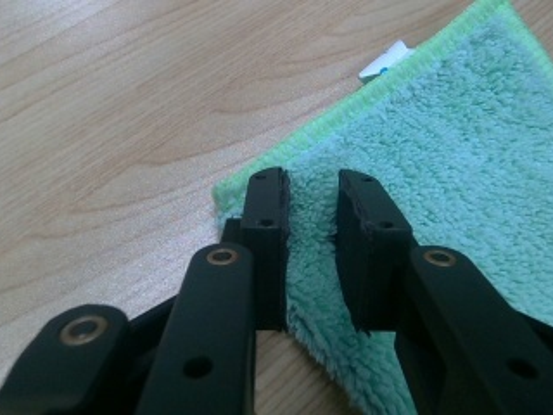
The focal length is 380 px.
1. Give the depth of the surface at (470, 70) relative to the camera. In meters, please.
roughly 0.118 metres
2. Give the depth of the surface at (249, 218) relative to the camera. In meters, please.
roughly 0.078 metres
3. Give the depth of the surface at (498, 286) relative to the camera. In meters, please.
roughly 0.097 metres
